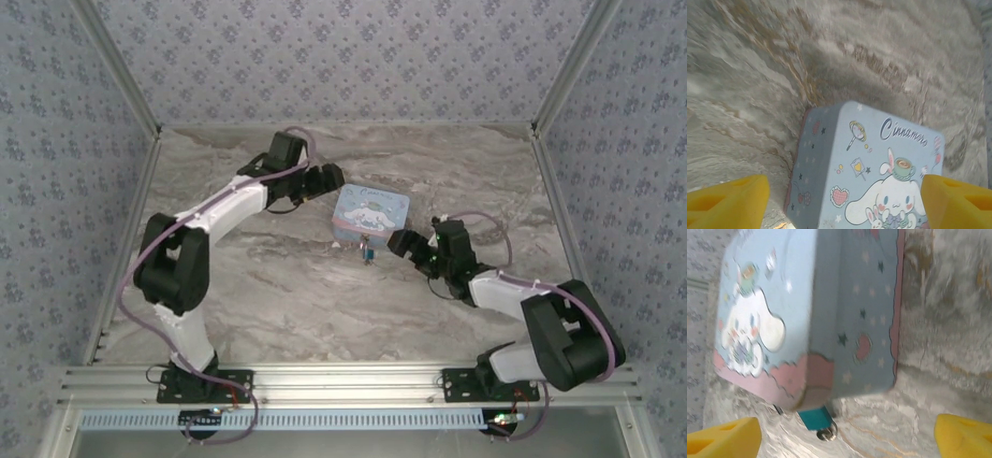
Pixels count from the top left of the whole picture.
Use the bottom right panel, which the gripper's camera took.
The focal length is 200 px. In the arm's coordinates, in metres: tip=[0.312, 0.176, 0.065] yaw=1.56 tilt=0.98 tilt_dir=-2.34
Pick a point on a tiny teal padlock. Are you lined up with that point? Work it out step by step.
Tiny teal padlock: pixel (815, 416)
Spot straight below the gripper: (905, 412)
Gap right in the picture: about -0.074 m
Gap up in the picture: about -0.009 m
Picture right, in the arm's axes = (cos(yaw), sin(yaw)) = (cos(1.56), sin(1.56)) = (0.011, 1.000)
Picture up, in the arm's axes = (-sin(yaw), cos(yaw)) = (-1.000, 0.011)
Move = gap right * picture right + gap up * picture up = -0.074 * (0.011, 1.000) + (-0.009) * (-1.000, 0.011) = (0.008, -0.074) m
Goal = tip + move = (0.312, 0.176) + (0.008, -0.074) = (0.320, 0.102) m
Length of the move = sqrt(0.008^2 + (-0.074)^2) = 0.074 m
Lined up (within 0.02 m)? 0.074 >= 0.02, so no
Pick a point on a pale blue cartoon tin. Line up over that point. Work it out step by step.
Pale blue cartoon tin: pixel (808, 305)
Spot straight below the gripper: (905, 412)
Gap right in the picture: about 0.002 m
Gap up in the picture: about 0.052 m
Picture right, in the arm's axes = (cos(yaw), sin(yaw)) = (cos(1.56), sin(1.56)) = (0.011, 1.000)
Picture up, in the arm's axes = (-sin(yaw), cos(yaw)) = (-1.000, 0.011)
Move = gap right * picture right + gap up * picture up = 0.002 * (0.011, 1.000) + 0.052 * (-1.000, 0.011) = (-0.052, 0.003) m
Goal = tip + move = (0.312, 0.176) + (-0.052, 0.003) = (0.260, 0.179) m
Length of the move = sqrt((-0.052)^2 + 0.003^2) = 0.052 m
Lined up before moving (within 0.02 m)? 0.052 >= 0.02, so no
